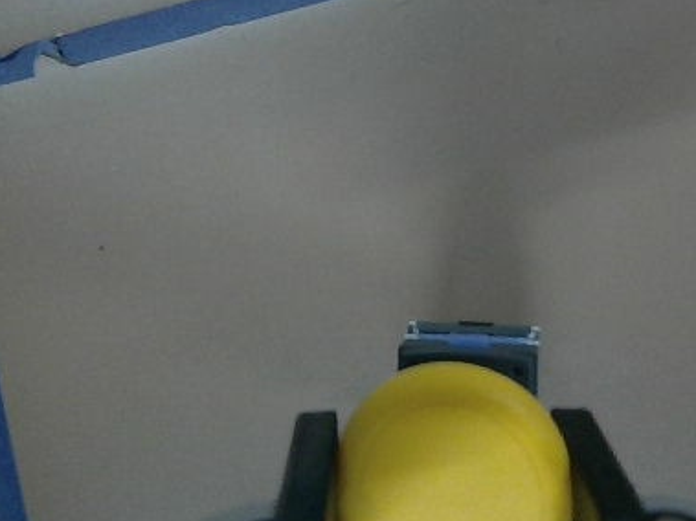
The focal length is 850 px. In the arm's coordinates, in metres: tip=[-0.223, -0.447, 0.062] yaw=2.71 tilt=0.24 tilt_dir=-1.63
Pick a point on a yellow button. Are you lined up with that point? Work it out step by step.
Yellow button: at (456, 496)
Going straight down, the gripper lands at: (443, 465)
Gap right in the image ~ 0.002 m
Gap up in the image ~ 0.000 m
Image right, in the arm's axes = (cos(yaw), sin(yaw)) = (cos(2.71), sin(2.71)) = (-0.908, 0.418)
Image up, in the arm's axes = (-sin(yaw), cos(yaw)) = (-0.418, -0.908)
Move = gap right * image right + gap up * image up = 0.002 * (-0.908, 0.418) + 0.000 * (-0.418, -0.908) = (-0.002, 0.001) m
Goal = tip + move = (-0.223, -0.447) + (-0.002, 0.001) = (-0.225, -0.446) m
Distance to move = sqrt((-0.002)**2 + 0.001**2) = 0.002 m
Lined up (within 0.02 m)? 0.002 < 0.02, so yes
